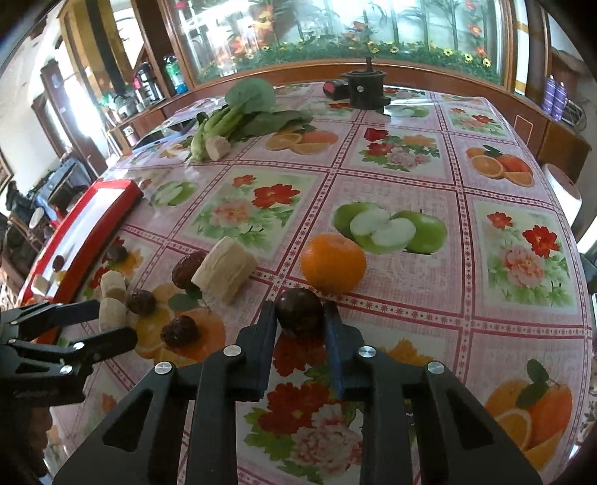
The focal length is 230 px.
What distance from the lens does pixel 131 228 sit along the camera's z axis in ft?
0.72

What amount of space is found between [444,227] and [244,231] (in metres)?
0.15

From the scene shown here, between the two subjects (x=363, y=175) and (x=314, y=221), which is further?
(x=363, y=175)

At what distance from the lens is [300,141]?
252 millimetres

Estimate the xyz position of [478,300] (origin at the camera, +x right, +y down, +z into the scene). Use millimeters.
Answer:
(110, 31, 104)

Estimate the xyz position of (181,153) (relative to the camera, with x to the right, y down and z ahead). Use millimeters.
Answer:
(-187, -155, 317)

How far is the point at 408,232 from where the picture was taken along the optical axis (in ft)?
0.49

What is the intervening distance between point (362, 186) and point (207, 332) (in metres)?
0.17

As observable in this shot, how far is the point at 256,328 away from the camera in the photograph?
94 millimetres

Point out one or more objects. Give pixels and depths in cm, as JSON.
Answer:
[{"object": "orange", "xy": [333, 263], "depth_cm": 11.6}, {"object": "dark fruit", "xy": [298, 311], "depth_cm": 10.9}]

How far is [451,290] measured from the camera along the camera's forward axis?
115 millimetres

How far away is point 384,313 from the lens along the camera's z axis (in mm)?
120

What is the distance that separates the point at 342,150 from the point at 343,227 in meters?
0.11

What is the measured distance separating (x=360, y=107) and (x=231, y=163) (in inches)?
8.61

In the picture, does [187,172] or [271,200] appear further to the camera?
[187,172]

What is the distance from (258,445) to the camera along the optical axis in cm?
8.7

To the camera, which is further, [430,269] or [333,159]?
[333,159]

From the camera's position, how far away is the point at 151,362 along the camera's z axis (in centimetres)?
12.3
